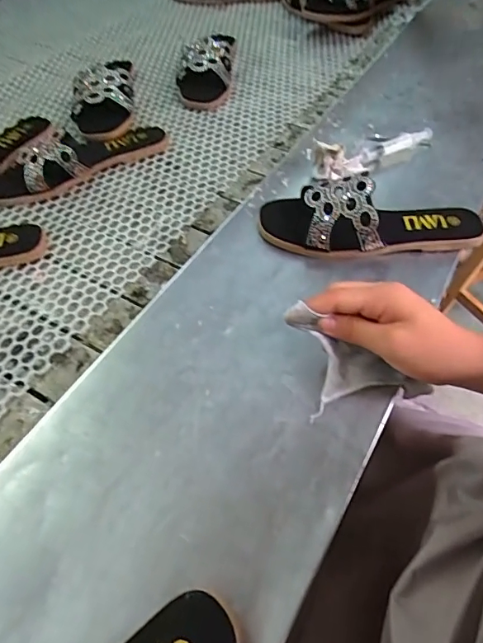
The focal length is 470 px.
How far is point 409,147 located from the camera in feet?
1.96

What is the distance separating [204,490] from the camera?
1.185ft

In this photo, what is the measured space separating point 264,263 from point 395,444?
9.06 inches

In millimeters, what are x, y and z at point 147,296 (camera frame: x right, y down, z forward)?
(-101, -27, 505)

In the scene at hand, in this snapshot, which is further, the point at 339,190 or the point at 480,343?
the point at 339,190

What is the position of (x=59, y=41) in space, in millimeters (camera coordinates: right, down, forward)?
(-345, -533, 876)

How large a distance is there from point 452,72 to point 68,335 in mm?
674

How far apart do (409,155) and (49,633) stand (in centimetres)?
61.7

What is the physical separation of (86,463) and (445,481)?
0.32m

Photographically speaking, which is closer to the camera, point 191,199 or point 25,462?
point 25,462

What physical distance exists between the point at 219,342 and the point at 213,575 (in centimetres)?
19.1

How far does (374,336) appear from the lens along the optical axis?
36.9 centimetres

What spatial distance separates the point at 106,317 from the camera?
489 mm

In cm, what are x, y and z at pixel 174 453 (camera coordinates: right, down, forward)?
(-5.3, 10.5, 37.7)

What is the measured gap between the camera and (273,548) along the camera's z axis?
13.20 inches

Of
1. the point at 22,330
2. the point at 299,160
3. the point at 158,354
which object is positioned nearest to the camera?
the point at 158,354

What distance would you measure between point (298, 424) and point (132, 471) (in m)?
0.14

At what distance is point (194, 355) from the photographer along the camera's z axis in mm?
426

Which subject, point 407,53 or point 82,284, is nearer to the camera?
point 82,284

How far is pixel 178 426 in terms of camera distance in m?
0.39

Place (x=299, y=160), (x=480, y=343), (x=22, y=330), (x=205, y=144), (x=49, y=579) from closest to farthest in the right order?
(x=49, y=579), (x=480, y=343), (x=22, y=330), (x=299, y=160), (x=205, y=144)

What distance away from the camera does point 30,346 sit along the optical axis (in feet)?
1.53

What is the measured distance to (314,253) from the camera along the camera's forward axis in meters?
0.49
